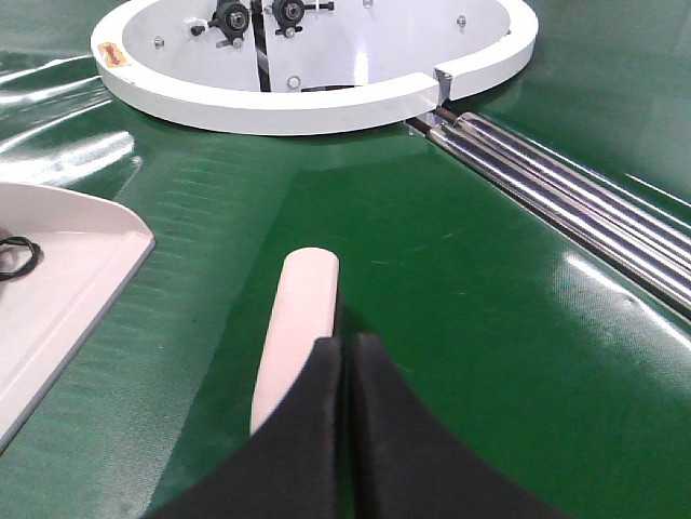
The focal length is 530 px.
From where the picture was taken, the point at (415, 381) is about 351 mm away.
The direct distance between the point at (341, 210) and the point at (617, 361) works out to 253 mm.
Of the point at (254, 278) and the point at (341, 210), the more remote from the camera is the point at (341, 210).
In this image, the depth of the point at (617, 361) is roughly 362 mm.
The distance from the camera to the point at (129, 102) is 638 mm.
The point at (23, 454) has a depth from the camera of 315 mm.
